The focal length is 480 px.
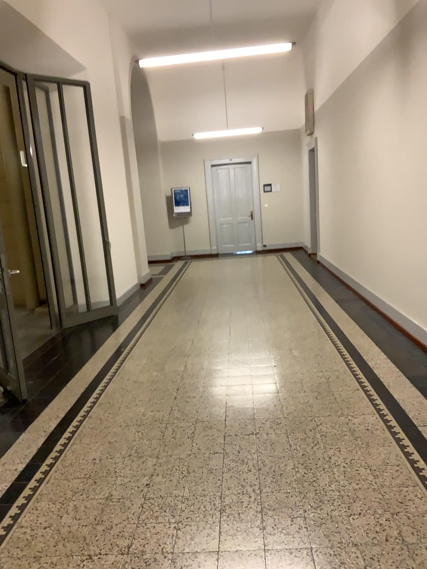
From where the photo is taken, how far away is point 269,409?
338 cm

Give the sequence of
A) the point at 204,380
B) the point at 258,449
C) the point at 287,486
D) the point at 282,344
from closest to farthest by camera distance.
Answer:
the point at 287,486
the point at 258,449
the point at 204,380
the point at 282,344

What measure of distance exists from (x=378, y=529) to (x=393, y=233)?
3.37m

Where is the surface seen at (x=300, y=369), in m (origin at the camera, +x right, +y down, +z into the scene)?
(0.75, 0.78, 4.09)

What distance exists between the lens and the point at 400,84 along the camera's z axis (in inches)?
177

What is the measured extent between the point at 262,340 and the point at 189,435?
2.00m

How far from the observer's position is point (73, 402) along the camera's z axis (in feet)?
12.3

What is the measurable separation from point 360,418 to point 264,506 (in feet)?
3.62

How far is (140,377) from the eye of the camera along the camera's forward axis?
4.14m

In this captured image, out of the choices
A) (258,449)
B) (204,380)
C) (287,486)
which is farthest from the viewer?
(204,380)

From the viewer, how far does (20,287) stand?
12.7ft

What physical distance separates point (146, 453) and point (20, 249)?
6.61 feet

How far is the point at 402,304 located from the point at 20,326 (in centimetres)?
363

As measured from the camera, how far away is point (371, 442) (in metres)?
2.84

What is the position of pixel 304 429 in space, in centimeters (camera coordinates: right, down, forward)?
(59, 97, 306)

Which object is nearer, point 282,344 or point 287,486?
point 287,486

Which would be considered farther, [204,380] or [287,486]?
[204,380]

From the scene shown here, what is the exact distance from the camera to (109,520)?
91.7 inches

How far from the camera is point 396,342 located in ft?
14.8

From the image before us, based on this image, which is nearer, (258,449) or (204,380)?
(258,449)

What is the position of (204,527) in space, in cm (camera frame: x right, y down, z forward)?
(-4, 117, 224)

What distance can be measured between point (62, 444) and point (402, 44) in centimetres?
443

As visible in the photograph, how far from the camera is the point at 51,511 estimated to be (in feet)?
7.99
